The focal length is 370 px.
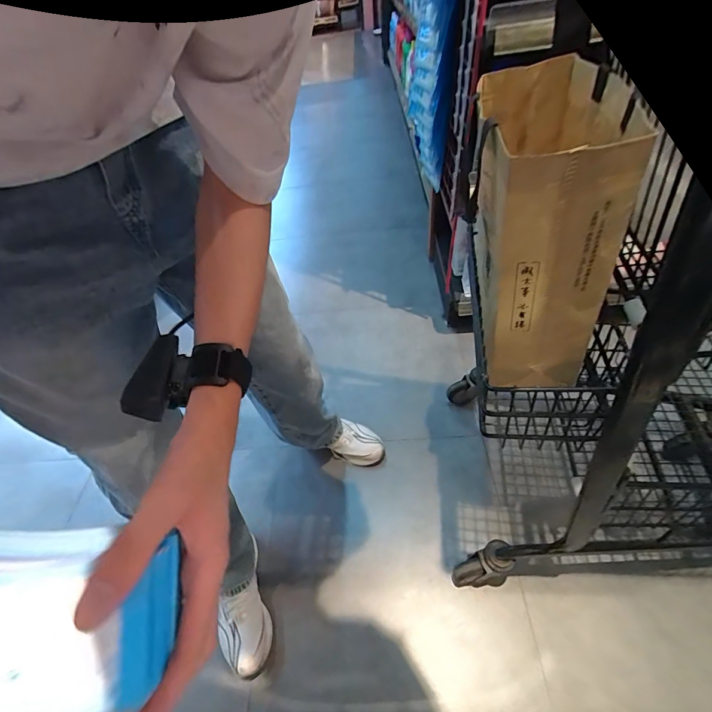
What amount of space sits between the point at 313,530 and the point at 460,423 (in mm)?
531

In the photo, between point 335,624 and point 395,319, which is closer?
point 335,624

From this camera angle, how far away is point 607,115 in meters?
0.42

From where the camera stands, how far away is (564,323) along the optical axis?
0.46 meters

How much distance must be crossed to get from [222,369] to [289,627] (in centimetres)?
78.0

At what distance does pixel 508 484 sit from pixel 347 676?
575 millimetres

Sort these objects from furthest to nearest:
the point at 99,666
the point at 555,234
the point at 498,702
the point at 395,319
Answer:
the point at 395,319 → the point at 498,702 → the point at 555,234 → the point at 99,666

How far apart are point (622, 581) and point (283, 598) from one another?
749 millimetres

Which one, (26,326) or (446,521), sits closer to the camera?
(26,326)

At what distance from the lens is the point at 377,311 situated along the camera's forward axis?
149.9 centimetres

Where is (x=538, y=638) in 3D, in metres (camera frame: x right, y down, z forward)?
(0.383, 0.595, 0.782)

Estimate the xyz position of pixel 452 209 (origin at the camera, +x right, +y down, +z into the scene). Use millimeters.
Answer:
(300, -454, 1155)

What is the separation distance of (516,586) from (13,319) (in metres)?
1.02

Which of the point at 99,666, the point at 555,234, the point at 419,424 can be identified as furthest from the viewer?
the point at 419,424

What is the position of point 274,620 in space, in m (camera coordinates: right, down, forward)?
(-0.181, 0.588, 0.825)

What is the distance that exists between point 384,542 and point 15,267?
905 mm

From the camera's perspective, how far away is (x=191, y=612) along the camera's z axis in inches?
8.70

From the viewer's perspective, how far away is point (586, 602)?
2.607 ft

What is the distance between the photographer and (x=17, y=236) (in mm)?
358

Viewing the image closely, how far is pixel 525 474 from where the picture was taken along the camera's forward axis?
3.311 ft

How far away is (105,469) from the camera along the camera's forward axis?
50.4cm

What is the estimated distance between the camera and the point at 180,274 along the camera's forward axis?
20.35 inches

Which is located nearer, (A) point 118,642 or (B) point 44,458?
(A) point 118,642
